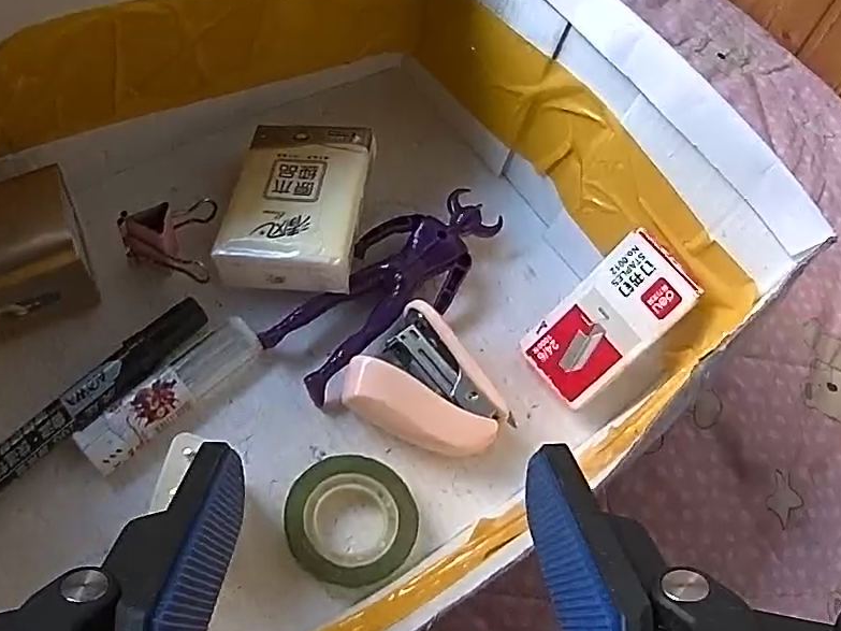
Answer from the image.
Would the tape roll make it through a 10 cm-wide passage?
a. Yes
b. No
a. Yes
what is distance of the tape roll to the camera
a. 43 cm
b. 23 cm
b. 23 cm
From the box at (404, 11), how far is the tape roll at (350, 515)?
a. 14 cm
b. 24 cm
b. 24 cm
